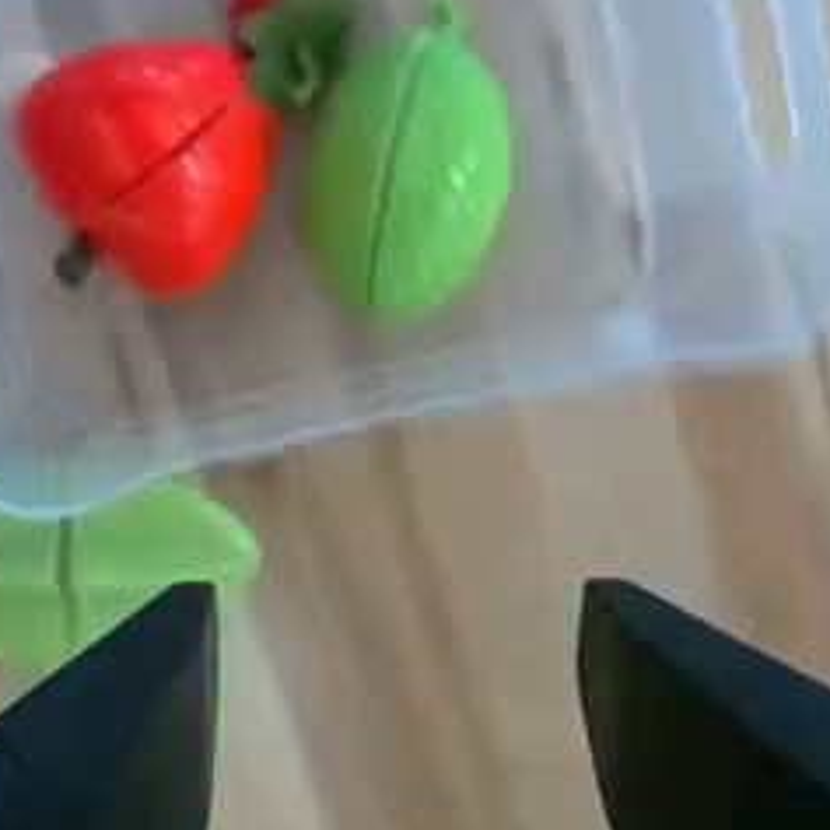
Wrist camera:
Question: Tell me the move, in the camera's own directions (left/right, up/down, forward/back), that brings the light green star fruit at (82, 572) to where the red fruit at (145, 162) is.
Options: right: 0.018 meters, up: 0.095 meters, back: 0.023 meters | right: 0.018 meters, down: 0.095 meters, back: 0.023 meters
Answer: right: 0.018 meters, up: 0.095 meters, back: 0.023 meters

Question: With the gripper camera view in mind, would the red fruit at (145, 162) be wider than 0.029 meters?
Options: Yes | No
Answer: Yes

